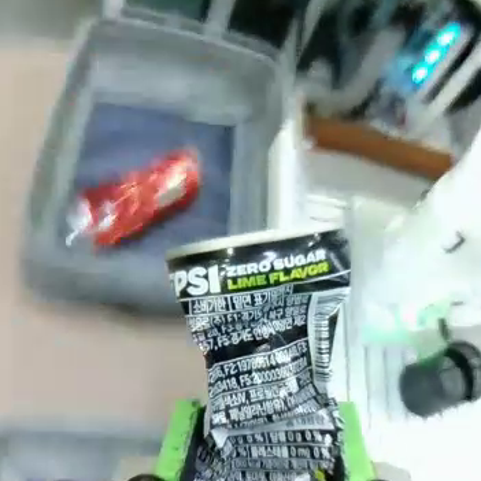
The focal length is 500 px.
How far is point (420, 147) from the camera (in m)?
1.791
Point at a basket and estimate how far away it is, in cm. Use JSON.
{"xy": [62, 180], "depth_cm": 46.3}
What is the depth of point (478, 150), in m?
0.485
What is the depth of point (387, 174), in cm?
180.9
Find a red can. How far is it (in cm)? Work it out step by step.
Pixel: (136, 200)
Endpoints: (121, 176), (145, 229)
Apparent size = √((145 - 121)² + (229 - 176)²) = 58 px
True size ≈ 5.5 cm
Depth = focal length · true size / apparent size = 500 · 5.5 / 58 = 47.4 cm
